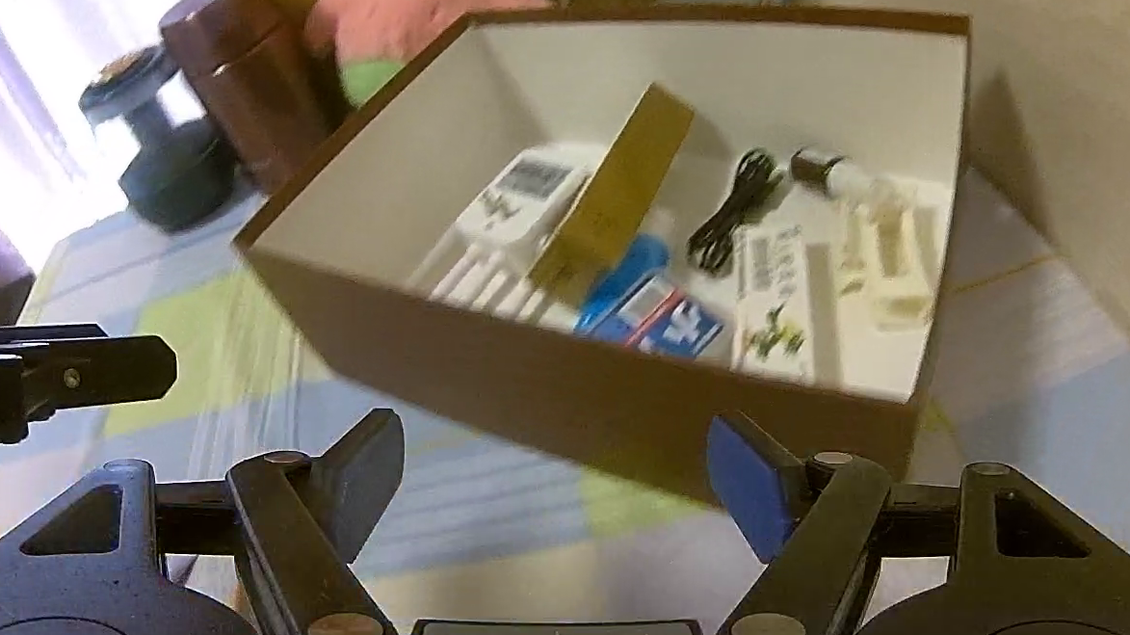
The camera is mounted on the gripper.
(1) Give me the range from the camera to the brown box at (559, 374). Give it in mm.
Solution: 274 millimeters
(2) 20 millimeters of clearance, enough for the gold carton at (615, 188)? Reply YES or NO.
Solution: NO
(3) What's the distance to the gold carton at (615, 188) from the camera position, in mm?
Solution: 395 millimeters
